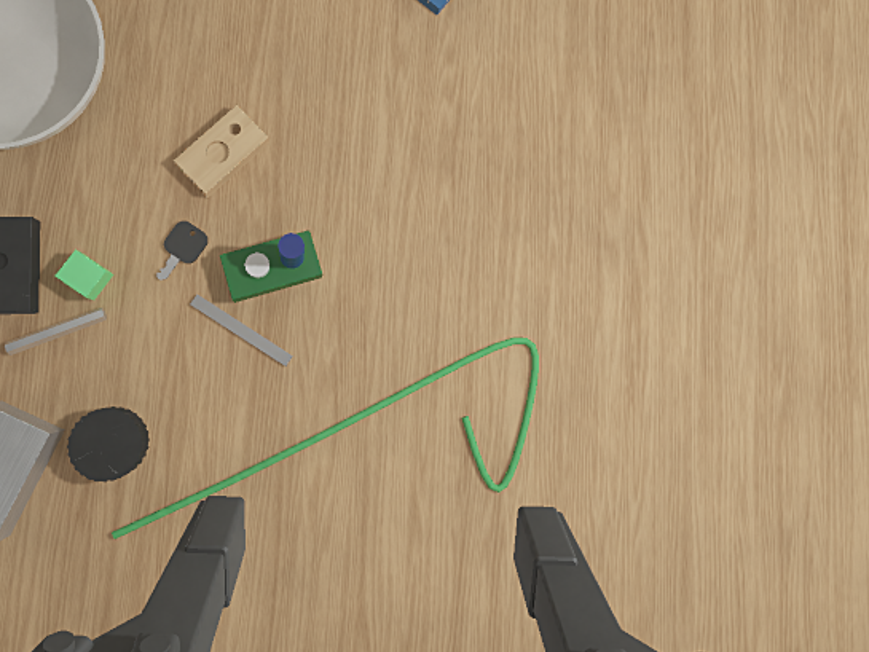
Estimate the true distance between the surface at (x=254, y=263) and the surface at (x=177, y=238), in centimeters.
6
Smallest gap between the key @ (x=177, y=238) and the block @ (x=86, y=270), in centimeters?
3
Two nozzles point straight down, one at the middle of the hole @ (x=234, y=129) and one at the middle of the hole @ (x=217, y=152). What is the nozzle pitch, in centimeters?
2
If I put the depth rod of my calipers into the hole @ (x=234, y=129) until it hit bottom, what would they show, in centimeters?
1
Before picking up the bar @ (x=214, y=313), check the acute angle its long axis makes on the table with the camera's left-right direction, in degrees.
32
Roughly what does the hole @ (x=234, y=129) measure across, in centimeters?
1
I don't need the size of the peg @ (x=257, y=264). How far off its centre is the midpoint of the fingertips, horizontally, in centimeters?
12
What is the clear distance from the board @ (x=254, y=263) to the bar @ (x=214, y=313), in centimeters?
1
